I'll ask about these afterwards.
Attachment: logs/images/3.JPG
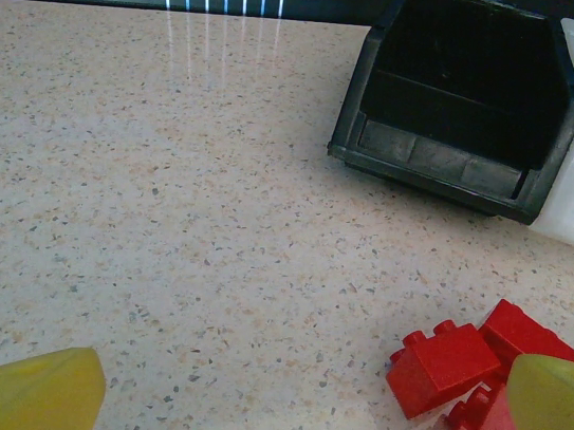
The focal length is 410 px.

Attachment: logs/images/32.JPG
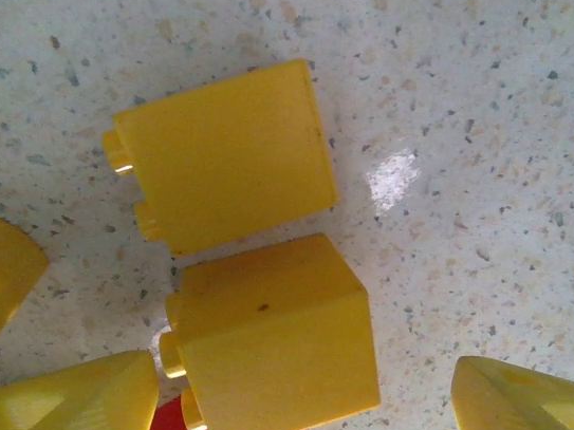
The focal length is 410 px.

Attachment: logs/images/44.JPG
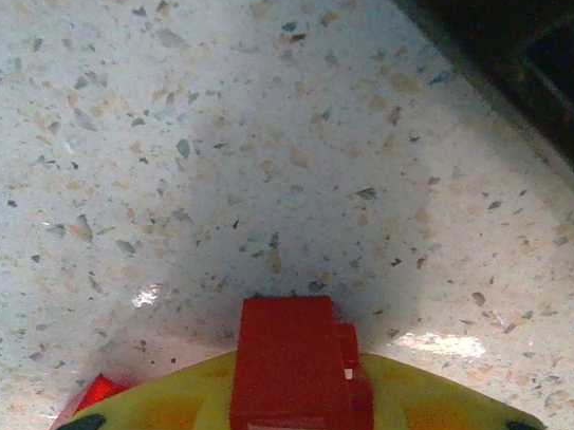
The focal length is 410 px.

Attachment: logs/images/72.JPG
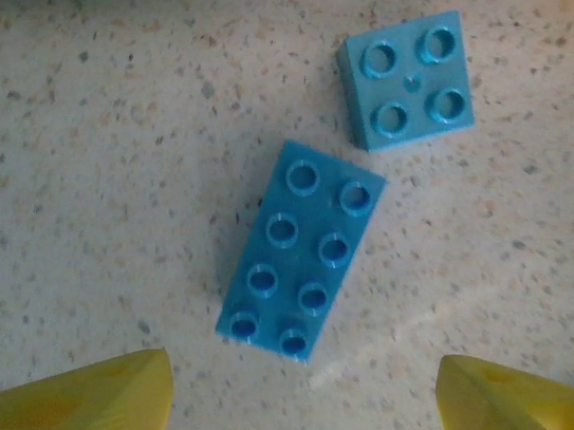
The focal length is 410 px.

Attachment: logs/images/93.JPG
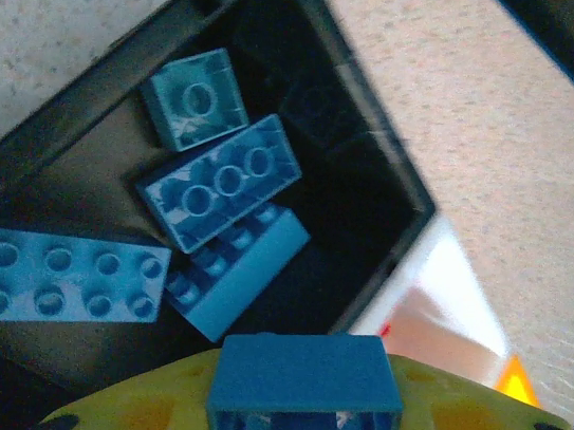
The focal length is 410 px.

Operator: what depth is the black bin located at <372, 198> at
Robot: 0.176 m
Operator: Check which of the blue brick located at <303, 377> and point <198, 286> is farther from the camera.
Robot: Point <198, 286>
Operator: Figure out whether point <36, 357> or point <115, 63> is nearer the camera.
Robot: Point <115, 63>
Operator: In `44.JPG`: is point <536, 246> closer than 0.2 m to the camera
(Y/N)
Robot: Y
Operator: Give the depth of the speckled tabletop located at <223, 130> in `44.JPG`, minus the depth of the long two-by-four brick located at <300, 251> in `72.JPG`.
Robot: -0.044 m
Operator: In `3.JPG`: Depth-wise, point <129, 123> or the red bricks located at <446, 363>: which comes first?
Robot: The red bricks located at <446, 363>
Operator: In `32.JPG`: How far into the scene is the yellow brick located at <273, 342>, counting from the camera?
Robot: 0.080 m
